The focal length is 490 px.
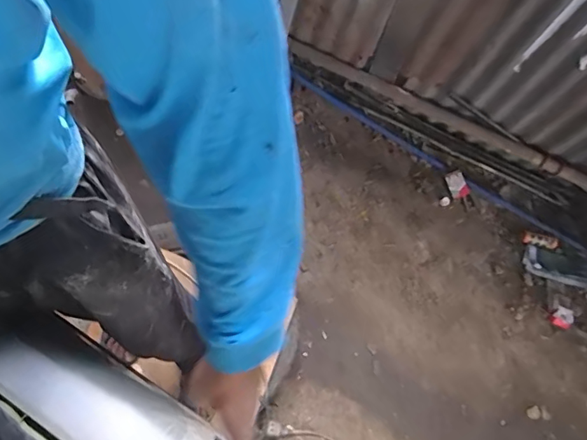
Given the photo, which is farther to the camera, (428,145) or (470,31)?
(428,145)

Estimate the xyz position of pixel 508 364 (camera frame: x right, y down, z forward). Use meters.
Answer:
(0.692, 0.467, 1.605)

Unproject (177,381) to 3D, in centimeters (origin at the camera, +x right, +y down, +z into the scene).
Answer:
(-28.3, 39.5, 115.2)

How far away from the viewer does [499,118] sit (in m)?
1.666

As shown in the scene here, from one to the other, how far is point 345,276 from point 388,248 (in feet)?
0.570

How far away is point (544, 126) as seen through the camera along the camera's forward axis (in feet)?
5.332

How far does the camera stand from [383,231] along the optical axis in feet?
5.392

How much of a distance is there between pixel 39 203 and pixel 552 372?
167.2 centimetres

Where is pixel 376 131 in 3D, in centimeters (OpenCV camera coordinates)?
(29.4, -31.6, 177.5)

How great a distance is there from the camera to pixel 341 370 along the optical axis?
58.69 inches

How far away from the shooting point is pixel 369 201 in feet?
5.463

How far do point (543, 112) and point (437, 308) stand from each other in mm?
696

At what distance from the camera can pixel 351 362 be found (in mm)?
1511

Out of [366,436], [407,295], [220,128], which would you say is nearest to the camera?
[220,128]

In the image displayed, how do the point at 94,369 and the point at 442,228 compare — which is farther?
the point at 442,228

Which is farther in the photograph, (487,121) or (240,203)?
(487,121)

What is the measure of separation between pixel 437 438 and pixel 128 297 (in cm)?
122.1

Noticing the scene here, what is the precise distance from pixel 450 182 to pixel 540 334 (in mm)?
583

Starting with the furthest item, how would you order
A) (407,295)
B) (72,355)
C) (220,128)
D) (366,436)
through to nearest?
(407,295), (366,436), (72,355), (220,128)

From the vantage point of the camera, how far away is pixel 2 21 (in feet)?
0.796

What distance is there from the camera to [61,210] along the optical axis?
46.6 cm

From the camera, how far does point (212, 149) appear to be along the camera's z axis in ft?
1.078

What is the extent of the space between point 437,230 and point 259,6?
1493 millimetres
